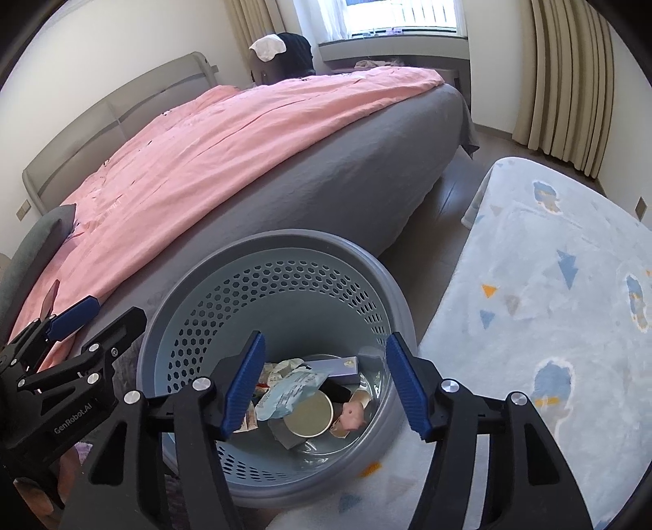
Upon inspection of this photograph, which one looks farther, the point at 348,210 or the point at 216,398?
the point at 348,210

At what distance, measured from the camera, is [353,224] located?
439 mm

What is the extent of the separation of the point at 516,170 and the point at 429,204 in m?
0.723

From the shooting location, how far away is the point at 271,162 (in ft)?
1.100

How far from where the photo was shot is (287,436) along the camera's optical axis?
330mm

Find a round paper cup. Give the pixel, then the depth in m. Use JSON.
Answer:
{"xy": [309, 417], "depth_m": 0.294}

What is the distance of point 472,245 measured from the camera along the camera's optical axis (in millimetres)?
225

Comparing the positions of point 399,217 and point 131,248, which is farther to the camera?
point 399,217

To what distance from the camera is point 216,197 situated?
0.988 feet

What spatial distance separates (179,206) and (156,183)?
119mm

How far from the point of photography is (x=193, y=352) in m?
0.268

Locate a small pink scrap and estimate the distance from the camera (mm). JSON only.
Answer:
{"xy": [351, 416], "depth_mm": 311}

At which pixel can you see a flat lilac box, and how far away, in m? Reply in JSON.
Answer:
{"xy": [334, 365], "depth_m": 0.375}

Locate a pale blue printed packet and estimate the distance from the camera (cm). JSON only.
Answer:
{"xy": [291, 391], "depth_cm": 28.0}

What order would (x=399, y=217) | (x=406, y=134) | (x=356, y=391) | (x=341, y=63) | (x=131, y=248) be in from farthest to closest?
(x=341, y=63)
(x=399, y=217)
(x=406, y=134)
(x=356, y=391)
(x=131, y=248)

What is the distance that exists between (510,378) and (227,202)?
0.372 m

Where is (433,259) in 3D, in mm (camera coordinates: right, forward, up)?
(372, 816, 49)

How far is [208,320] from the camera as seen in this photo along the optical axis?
289 mm

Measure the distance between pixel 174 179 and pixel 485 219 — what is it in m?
0.440

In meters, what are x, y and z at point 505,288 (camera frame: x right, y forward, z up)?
(0.163, 0.186, -0.014)

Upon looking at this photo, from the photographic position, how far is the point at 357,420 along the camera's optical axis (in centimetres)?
30.5
